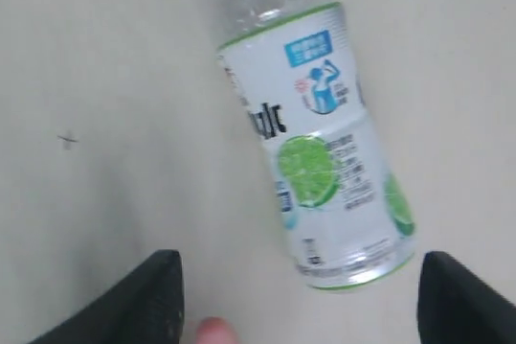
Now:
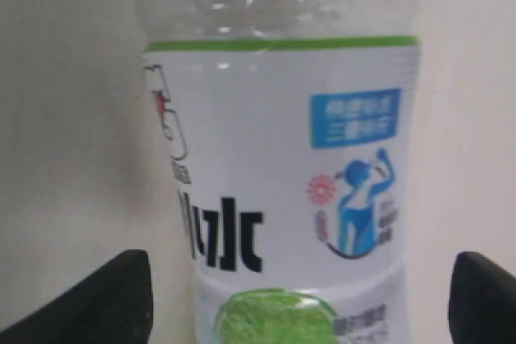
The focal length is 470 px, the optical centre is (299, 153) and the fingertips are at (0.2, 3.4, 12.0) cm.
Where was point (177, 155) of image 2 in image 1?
[240, 94]
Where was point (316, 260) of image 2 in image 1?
[308, 118]
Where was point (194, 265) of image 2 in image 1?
[261, 143]
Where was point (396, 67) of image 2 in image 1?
[323, 20]
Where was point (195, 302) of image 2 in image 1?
[266, 162]
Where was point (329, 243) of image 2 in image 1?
[312, 109]
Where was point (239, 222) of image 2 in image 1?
[271, 112]
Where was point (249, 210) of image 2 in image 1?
[273, 105]
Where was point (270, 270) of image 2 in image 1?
[290, 129]
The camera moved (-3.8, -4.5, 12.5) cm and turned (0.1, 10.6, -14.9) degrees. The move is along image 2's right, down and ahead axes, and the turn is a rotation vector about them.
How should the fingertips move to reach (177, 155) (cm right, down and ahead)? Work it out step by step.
Same point in image 1: (240, 94)
Lens distortion: small
With the camera's turn undone = (240, 94) rotated by (-0.1, -10.6, 14.9) degrees = (168, 67)
Shift in y = 67 - 155 = -88 px
Pixels from centre = 67 - 153 = -86 px
Depth = (focal length * move down - pixels from centre * move ahead) / shift = (470 * (-4.5) - (-86) * 12.5) / (-88) = (-2115 - (-1075)) / (-88) = -1040 / (-88) = 11.8 cm
Right of the camera = (x - centre x) * depth / focal length = (177 - 299) * 11.8 / 470 = -3.1 cm
Down from the camera = (y - centre y) * depth / focal length = (155 - 153) * 11.8 / 470 = 0.1 cm
From the fingertips = (right, down, depth) - fingertips = (-3.1, 0.1, 11.8) - (0.2, 3.4, 12.0) = (-3.3, -3.3, -0.2) cm
Would closing now pinch that exact spot? no
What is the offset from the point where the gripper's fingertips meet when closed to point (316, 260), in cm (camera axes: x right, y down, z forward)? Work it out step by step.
Same point in image 1: (308, 118)
Lens distortion: small
With the camera's turn undone = (308, 118) rotated by (-0.1, -10.6, 14.9) degrees = (230, 111)
Shift in y = 111 - 260 = -149 px
Pixels from centre = 111 - 153 = -42 px
Depth = (focal length * move down - pixels from centre * move ahead) / shift = (470 * (-4.5) - (-42) * 12.5) / (-149) = (-2115 - (-525)) / (-149) = -1590 / (-149) = 10.7 cm
Right of the camera = (x - centre x) * depth / focal length = (316 - 299) * 10.7 / 470 = 0.4 cm
Down from the camera = (y - centre y) * depth / focal length = (260 - 153) * 10.7 / 470 = 2.4 cm
From the fingertips = (right, down, depth) - fingertips = (0.4, 2.4, 10.7) - (0.2, 3.4, 12.0) = (0.2, -1.0, -1.3) cm
Would closing now pinch that exact spot? maybe
